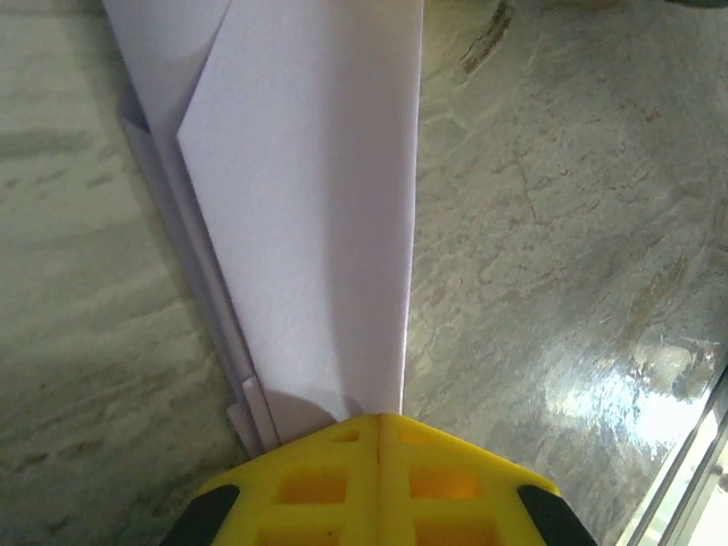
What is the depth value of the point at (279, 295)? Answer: 7.7 cm
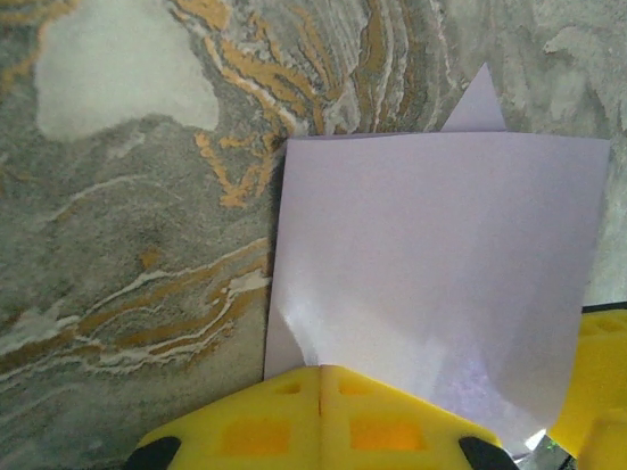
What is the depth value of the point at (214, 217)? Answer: 6.5 cm
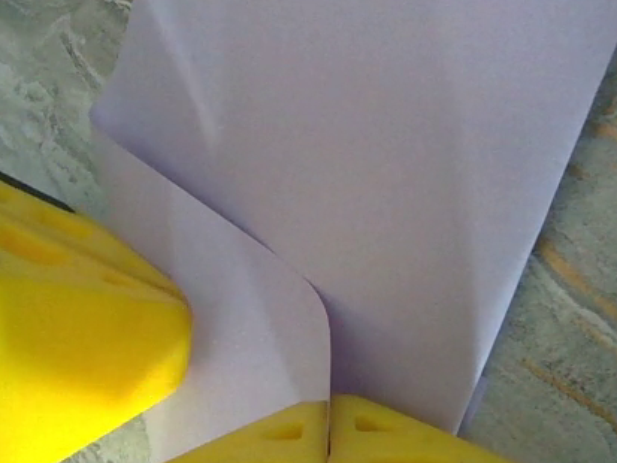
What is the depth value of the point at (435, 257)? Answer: 8.7 cm
